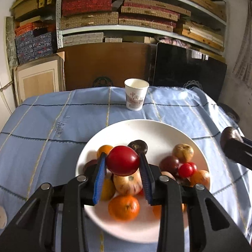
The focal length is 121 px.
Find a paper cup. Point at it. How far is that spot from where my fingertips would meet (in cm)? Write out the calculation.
Where the fingertips would meet: pixel (122, 157), depth ≈ 13.1 cm
Paper cup: pixel (136, 97), depth ≈ 33.9 cm
Ahead = object depth − fingertip depth = 33.9 − 13.1 = 20.8 cm
Right of the fingertips ≈ 4.0 cm
Down from the fingertips ≈ -11.8 cm
Straight-line distance = √(ahead² + right² + down²) = √(20.8² + 4.0² + (-11.8)²) = 24.2 cm
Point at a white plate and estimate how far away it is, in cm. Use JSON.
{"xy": [155, 130], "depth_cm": 28.2}
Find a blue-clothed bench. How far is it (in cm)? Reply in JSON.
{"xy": [45, 122], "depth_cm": 31.6}
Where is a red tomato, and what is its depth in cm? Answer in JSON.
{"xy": [122, 160], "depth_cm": 10.6}
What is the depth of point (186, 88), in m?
1.12
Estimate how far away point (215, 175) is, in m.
0.21
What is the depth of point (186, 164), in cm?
18.6
